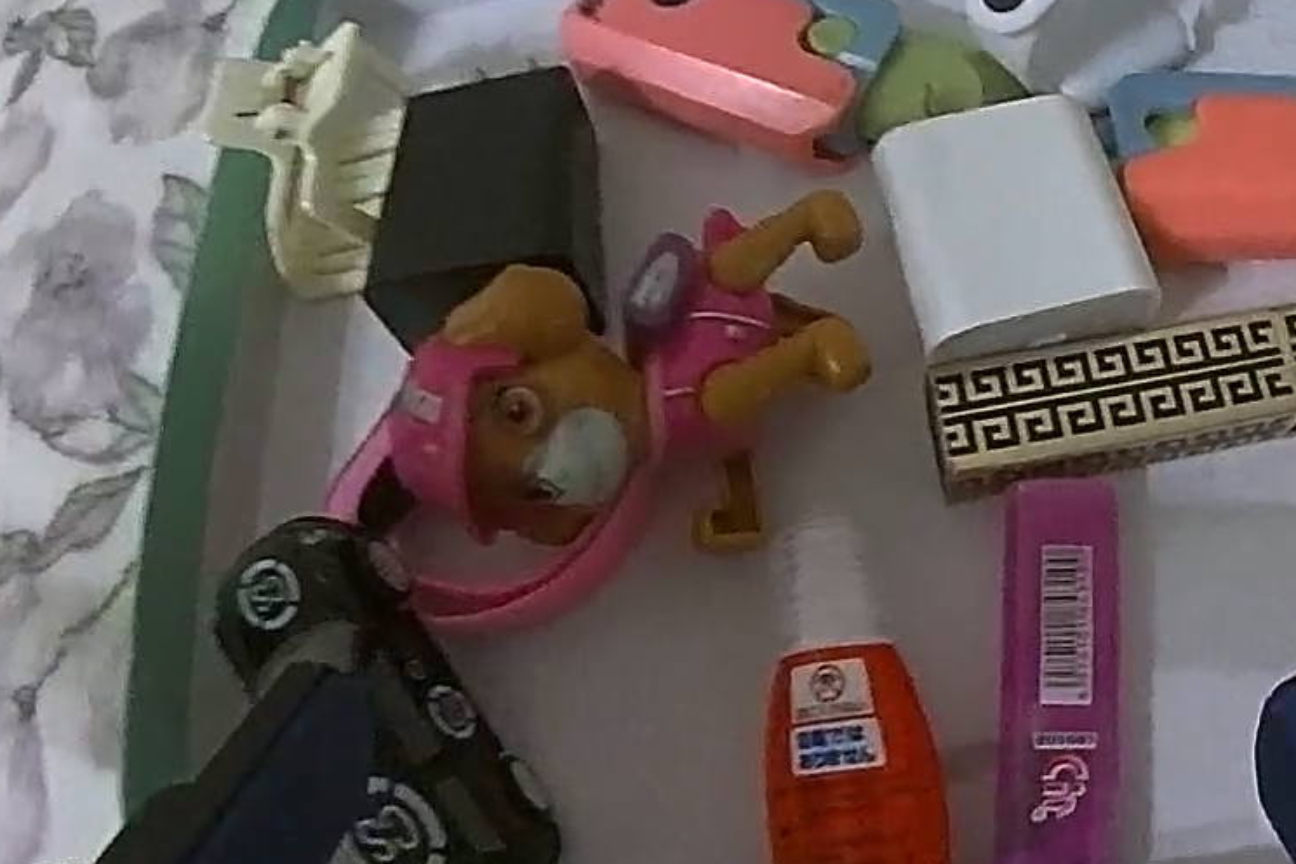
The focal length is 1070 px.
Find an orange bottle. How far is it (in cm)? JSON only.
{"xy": [856, 791], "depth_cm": 14.9}
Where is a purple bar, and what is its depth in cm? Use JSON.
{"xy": [1060, 595], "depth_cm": 16.6}
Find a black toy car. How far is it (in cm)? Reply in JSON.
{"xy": [460, 831], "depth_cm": 14.4}
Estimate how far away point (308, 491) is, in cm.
20.1
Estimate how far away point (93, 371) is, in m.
0.22
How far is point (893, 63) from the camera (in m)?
0.21
